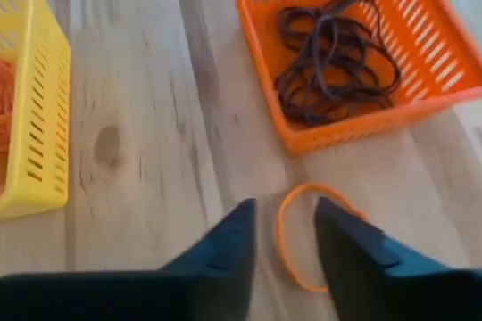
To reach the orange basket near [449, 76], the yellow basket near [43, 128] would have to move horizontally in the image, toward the right.
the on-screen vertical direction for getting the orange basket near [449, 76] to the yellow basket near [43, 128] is down
